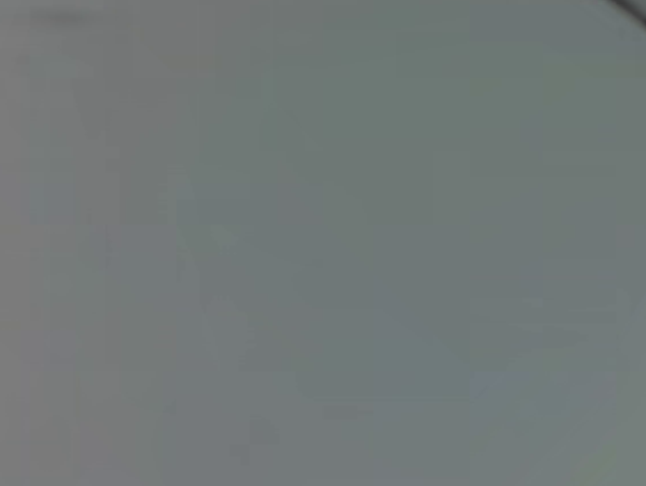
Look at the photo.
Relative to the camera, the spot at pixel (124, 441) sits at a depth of 0.671 m.
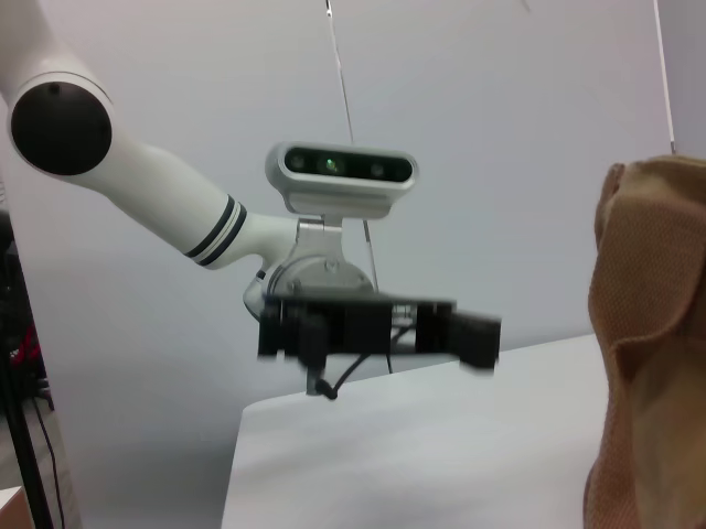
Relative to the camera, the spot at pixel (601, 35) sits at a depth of 0.837 m.
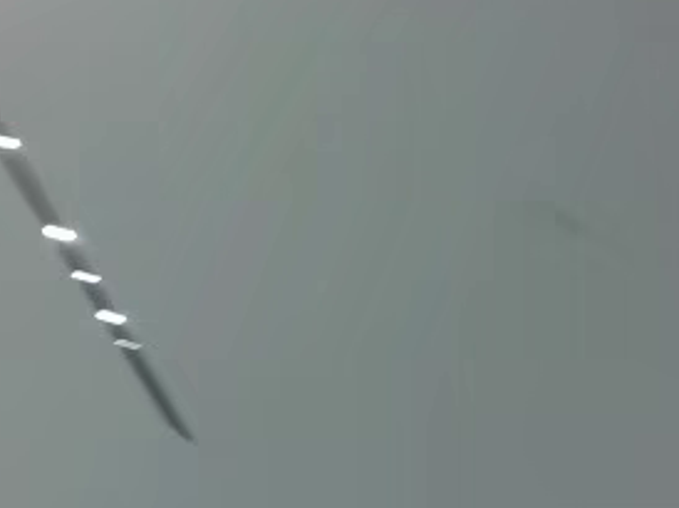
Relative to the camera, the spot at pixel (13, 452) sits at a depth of 0.816 m.
